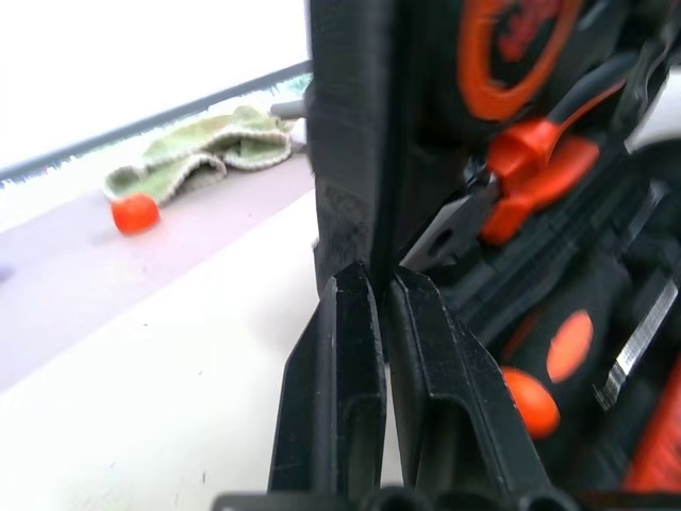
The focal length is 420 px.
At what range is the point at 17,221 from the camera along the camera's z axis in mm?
390

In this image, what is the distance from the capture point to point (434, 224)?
114 mm

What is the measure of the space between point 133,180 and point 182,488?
35.4 centimetres

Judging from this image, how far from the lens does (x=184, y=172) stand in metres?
0.39

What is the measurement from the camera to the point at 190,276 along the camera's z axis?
0.782ft

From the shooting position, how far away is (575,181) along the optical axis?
5.81 inches

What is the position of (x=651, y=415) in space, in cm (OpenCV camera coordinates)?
(9.2, 4.7, 12.2)

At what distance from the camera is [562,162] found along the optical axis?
0.467 ft

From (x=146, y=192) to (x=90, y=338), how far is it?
21.2 centimetres

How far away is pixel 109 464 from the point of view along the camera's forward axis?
146 mm

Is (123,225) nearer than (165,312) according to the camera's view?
No

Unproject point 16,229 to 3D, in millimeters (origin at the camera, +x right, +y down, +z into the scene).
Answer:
(-293, -26, 375)

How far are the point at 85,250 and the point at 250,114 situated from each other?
21.4cm

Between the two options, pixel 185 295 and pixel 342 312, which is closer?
pixel 342 312

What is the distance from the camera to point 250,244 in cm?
25.3

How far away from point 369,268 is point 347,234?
0.033 feet

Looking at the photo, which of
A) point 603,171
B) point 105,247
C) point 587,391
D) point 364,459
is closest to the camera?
point 364,459

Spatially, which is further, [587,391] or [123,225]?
[123,225]

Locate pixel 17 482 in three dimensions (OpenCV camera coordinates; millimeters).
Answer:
(-114, 80, 147)

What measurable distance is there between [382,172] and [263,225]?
0.672 ft

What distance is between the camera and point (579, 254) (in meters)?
0.16

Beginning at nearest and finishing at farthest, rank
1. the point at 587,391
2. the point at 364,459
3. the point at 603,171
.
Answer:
the point at 364,459, the point at 587,391, the point at 603,171

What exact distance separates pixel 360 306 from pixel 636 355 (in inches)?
4.66
